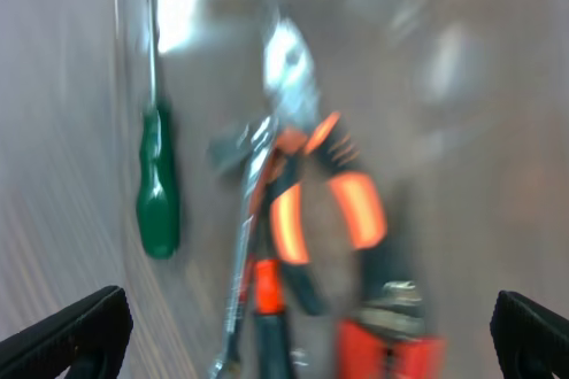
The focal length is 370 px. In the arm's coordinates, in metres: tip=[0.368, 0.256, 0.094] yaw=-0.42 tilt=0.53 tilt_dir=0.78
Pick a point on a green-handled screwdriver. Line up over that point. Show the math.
Green-handled screwdriver: pixel (159, 202)
Spot straight below the gripper: (271, 250)
Gap right in the picture ~ -0.054 m
Gap up in the picture ~ 0.024 m
Picture right, in the arm's axes = (cos(yaw), sin(yaw)) = (cos(-0.42), sin(-0.42)) = (0.913, -0.408)
Picture up, in the arm's axes = (-sin(yaw), cos(yaw)) = (0.408, 0.913)
Move = gap right * picture right + gap up * picture up = -0.054 * (0.913, -0.408) + 0.024 * (0.408, 0.913) = (-0.040, 0.044) m
New position = tip + move = (0.368, 0.256) + (-0.040, 0.044) = (0.328, 0.300) m
Length of the move = sqrt((-0.040)**2 + 0.044**2) = 0.059 m
Lined up before moving (within 0.02 m)? 0.059 >= 0.02, so no
